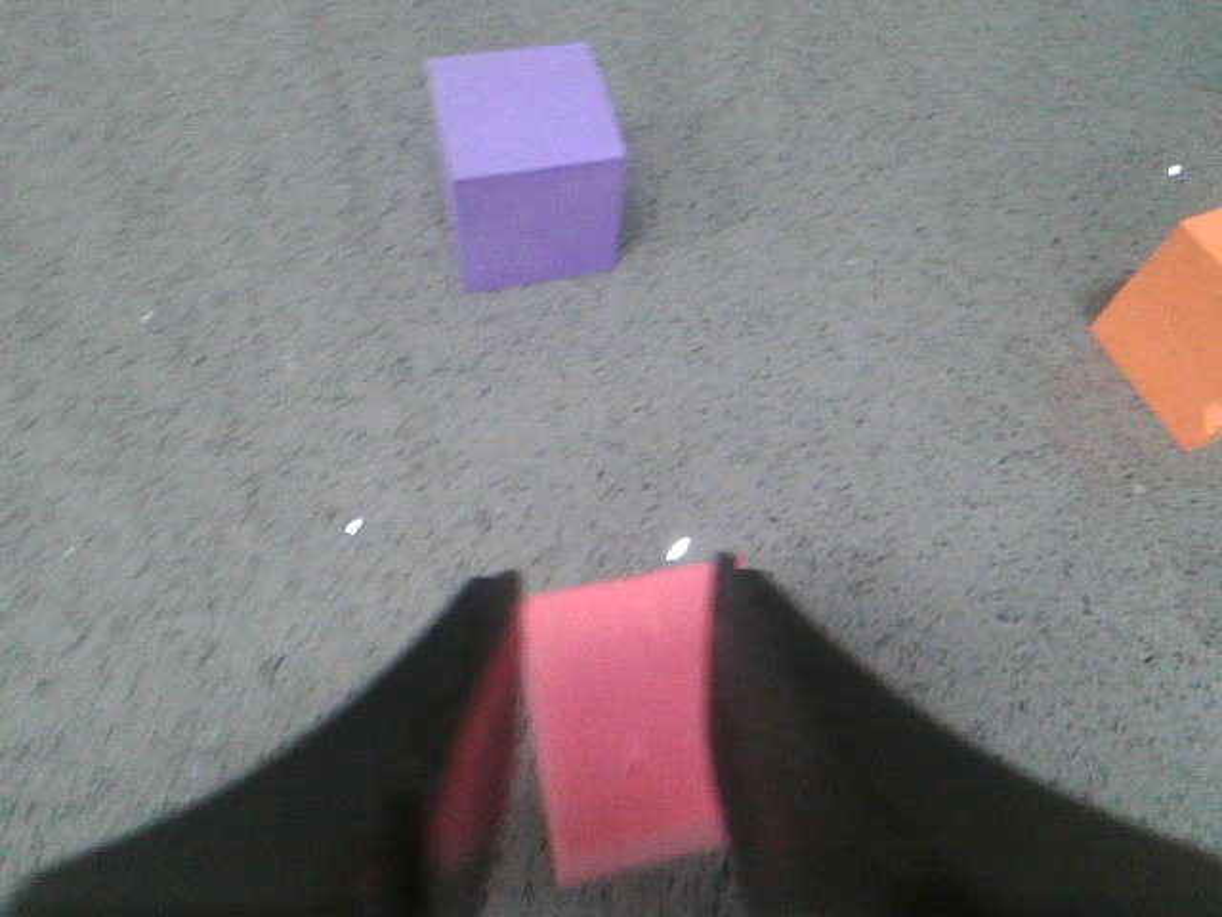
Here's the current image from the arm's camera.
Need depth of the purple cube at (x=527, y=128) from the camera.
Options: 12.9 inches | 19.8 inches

12.9 inches

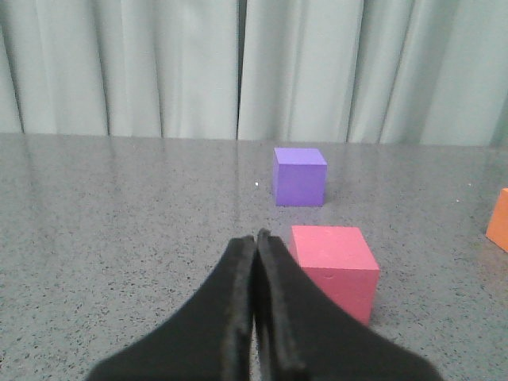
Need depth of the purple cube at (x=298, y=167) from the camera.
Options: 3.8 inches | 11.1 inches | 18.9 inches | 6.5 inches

18.9 inches

